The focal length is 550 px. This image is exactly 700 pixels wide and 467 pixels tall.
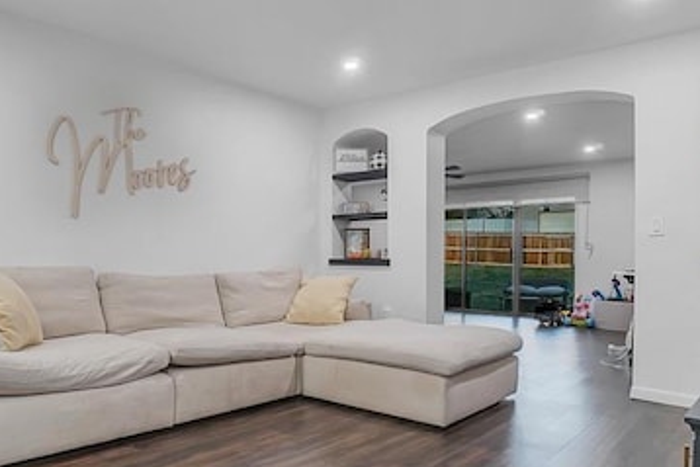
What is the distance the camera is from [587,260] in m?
9.51

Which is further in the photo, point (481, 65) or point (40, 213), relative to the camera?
point (481, 65)

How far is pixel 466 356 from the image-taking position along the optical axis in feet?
11.0

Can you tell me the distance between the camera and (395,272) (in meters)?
5.39

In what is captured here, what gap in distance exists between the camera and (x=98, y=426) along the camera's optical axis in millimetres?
2544

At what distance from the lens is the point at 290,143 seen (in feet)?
18.2

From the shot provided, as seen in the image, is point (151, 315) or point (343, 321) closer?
point (151, 315)

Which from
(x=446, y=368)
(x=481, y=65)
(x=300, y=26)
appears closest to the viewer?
(x=446, y=368)

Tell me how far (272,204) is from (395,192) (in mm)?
1167

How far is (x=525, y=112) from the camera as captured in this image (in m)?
6.22

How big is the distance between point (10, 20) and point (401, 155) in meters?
3.44

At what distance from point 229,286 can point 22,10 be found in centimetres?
241

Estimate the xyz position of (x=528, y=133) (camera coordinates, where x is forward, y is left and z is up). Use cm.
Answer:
(734, -208, 120)

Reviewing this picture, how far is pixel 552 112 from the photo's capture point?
21.2 feet

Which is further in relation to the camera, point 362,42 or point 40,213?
point 362,42

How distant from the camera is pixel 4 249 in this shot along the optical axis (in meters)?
3.15

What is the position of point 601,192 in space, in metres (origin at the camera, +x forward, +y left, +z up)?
(9.41, -3.72, 0.60)

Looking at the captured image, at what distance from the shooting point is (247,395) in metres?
3.37

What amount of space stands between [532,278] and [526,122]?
3.88 meters

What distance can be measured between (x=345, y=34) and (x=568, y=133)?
14.4ft

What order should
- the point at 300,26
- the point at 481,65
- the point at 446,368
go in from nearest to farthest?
the point at 446,368
the point at 300,26
the point at 481,65

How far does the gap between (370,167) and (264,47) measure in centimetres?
200

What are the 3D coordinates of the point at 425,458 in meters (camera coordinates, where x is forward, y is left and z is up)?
(2.77, -0.34, -1.10)
